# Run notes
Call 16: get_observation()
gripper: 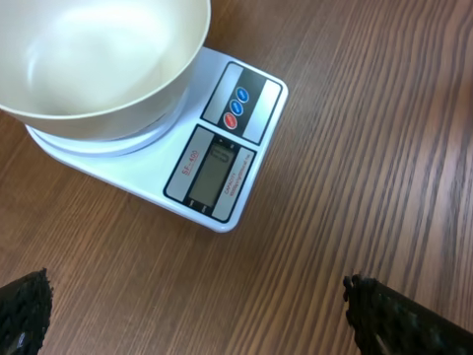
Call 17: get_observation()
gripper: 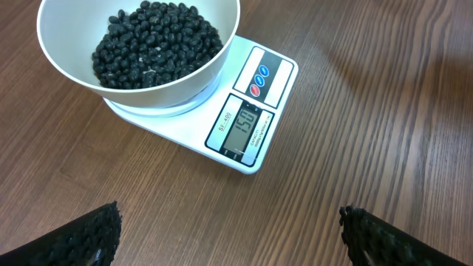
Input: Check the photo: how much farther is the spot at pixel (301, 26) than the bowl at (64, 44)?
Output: Around 12.6 centimetres.
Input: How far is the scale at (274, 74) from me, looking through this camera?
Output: Around 28.5 centimetres.
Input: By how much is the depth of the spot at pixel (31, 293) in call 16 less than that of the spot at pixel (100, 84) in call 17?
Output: 15.4 centimetres.
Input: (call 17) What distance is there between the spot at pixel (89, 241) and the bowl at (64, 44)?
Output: Around 20.3 centimetres.
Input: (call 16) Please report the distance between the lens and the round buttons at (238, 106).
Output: Around 28.0 centimetres.
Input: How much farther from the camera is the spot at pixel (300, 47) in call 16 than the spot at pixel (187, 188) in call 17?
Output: 8.4 centimetres.
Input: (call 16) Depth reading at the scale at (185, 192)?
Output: Around 24.6 centimetres.
